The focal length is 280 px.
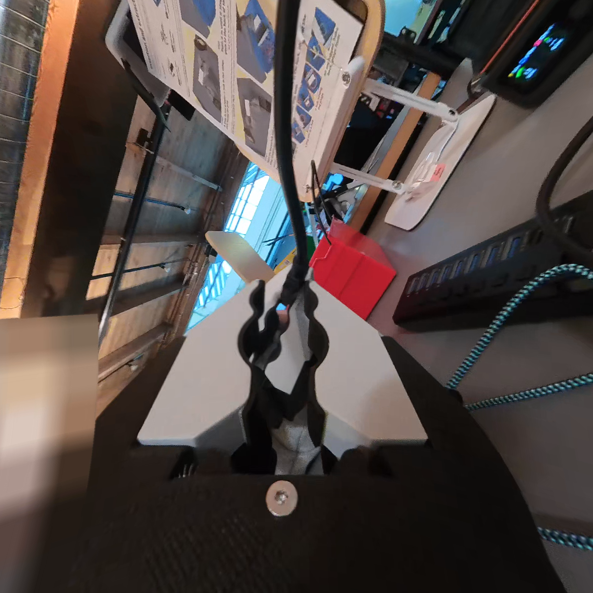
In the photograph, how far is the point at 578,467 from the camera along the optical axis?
9.9 centimetres

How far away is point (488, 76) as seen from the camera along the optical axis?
0.765 feet

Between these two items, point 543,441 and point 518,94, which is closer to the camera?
point 543,441

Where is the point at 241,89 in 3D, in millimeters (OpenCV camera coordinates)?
(-96, -350, 482)

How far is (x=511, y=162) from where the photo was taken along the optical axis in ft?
0.781

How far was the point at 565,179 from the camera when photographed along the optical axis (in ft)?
0.568

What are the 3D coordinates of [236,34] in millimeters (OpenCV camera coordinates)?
(-89, -379, 414)

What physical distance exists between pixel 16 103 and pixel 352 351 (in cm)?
237.3

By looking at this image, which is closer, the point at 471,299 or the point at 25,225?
the point at 471,299

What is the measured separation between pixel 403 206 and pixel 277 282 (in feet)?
1.276

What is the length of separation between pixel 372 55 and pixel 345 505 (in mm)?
428

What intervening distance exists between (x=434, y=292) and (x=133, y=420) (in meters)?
0.198

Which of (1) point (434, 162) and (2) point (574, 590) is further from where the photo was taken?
(1) point (434, 162)

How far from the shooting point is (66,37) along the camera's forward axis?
182.3 cm

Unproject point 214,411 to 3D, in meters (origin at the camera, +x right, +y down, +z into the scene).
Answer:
(-0.021, 0.029, 0.068)

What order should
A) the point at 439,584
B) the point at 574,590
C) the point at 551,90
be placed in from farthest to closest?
the point at 551,90 → the point at 574,590 → the point at 439,584

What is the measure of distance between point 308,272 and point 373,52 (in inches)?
12.85

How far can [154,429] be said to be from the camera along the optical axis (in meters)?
0.063

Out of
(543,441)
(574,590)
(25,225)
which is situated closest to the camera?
(574,590)

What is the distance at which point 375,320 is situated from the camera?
0.362 m

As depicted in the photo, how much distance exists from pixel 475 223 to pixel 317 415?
24.5 centimetres

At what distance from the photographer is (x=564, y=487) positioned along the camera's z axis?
0.328ft

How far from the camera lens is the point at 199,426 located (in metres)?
0.064
